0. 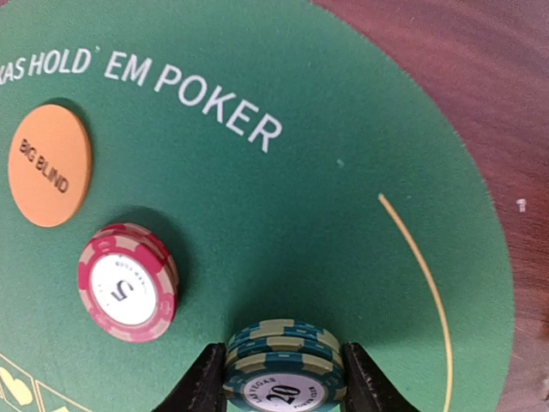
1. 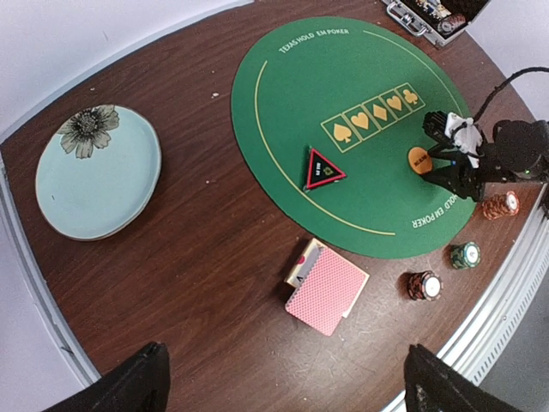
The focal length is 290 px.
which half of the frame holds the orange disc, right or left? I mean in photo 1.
Right
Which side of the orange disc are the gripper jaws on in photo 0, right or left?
Right
